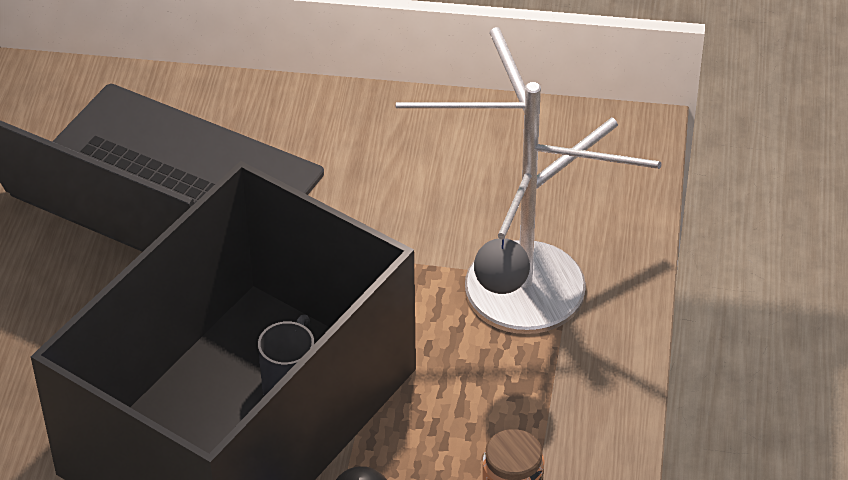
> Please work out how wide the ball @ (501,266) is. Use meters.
0.06 meters
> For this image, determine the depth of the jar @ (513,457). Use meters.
2.49 meters
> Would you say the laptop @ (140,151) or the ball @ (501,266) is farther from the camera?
the laptop
